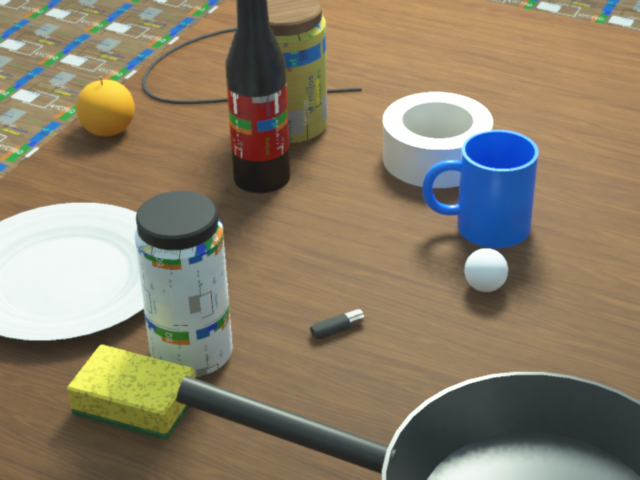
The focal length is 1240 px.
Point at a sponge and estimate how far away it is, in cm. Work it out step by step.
Pixel: (129, 392)
Edge pixels: (120, 427), (139, 355)
Size in pixels = √((139 - 120)² + (427 - 355)²) = 74 px
Real size ≈ 6.3 cm
Depth = focal length · real size / size in pixels = 1240 · 6.3 / 74 = 105.6 cm
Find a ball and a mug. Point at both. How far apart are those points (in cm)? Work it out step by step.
Ball: at (486, 270), depth ≈ 113.0 cm
Mug: at (490, 191), depth ≈ 117.2 cm
Gap across the image ≈ 7.4 cm
Depth gap = 117.2 - 113.0 = 4.2 cm
Total distance = √(gap across the image² + depth gap²) = √(7.4² + 4.2²) = 8.5 cm
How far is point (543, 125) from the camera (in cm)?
138.9
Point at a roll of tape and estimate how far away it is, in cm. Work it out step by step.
Pixel: (433, 123)
Edge pixels: (383, 160), (473, 100)
Size in pixels = √((473 - 383)² + (160 - 100)²) = 108 px
Real size ≈ 12.0 cm
Depth = focal length · real size / size in pixels = 1240 · 12.0 / 108 = 137.8 cm
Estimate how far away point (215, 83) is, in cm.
148.0
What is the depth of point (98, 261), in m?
1.198
